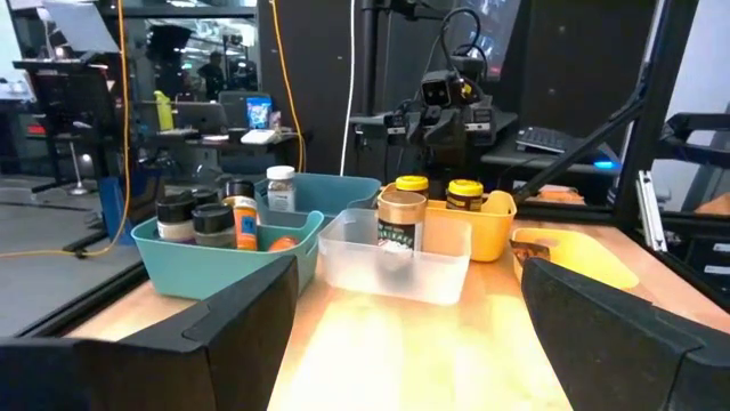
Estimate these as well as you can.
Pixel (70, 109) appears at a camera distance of 2.10 meters.
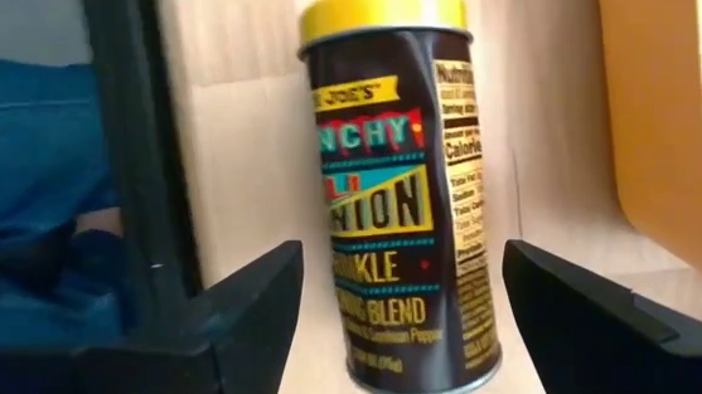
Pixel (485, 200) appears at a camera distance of 0.15 meters.
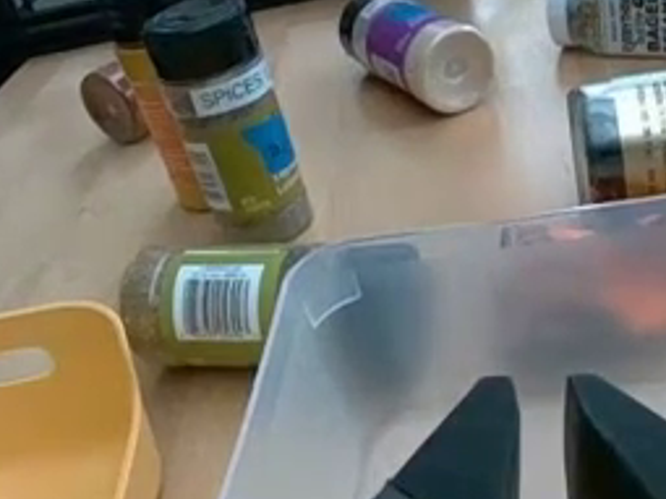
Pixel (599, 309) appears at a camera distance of 0.27 meters.
